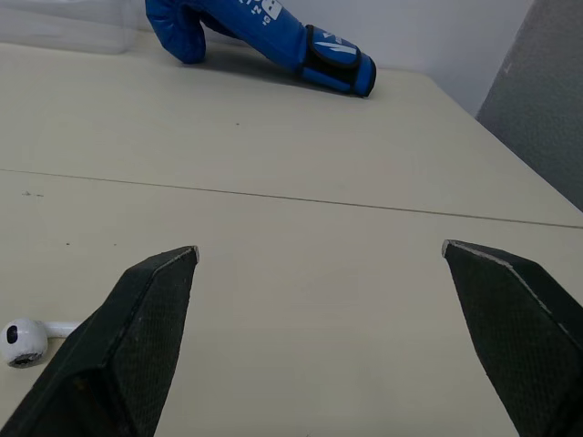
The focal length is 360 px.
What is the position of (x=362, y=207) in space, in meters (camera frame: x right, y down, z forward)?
(0.053, -0.009, 0.273)

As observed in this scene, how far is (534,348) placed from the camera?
66 millimetres

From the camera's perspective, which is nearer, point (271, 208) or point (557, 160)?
point (271, 208)

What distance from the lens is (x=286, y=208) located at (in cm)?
25.7

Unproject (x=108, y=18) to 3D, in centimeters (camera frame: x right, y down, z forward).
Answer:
(-23.7, -25.7, 44.8)

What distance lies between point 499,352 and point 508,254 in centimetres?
2.2

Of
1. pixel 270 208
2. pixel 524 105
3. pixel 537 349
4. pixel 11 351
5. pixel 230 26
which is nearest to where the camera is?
pixel 537 349

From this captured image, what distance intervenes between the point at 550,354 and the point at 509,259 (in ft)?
0.07

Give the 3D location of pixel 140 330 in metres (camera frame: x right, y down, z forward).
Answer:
(-0.029, 0.021, 0.066)

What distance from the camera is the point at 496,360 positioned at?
78 mm

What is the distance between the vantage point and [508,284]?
0.07 metres

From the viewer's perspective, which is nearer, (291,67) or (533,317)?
(533,317)

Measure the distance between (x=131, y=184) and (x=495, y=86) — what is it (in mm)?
642

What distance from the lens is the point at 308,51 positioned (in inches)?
16.67

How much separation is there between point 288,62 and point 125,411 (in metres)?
0.44

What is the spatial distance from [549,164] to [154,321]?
0.60 metres

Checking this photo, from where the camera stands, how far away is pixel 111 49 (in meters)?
0.47

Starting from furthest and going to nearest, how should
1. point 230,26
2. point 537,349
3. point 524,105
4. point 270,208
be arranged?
1. point 524,105
2. point 230,26
3. point 270,208
4. point 537,349

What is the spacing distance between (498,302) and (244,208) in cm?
19.1

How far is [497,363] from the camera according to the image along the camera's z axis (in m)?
0.08

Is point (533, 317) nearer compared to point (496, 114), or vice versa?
point (533, 317)

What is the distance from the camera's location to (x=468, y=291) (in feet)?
0.30

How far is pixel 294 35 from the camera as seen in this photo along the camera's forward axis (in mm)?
418
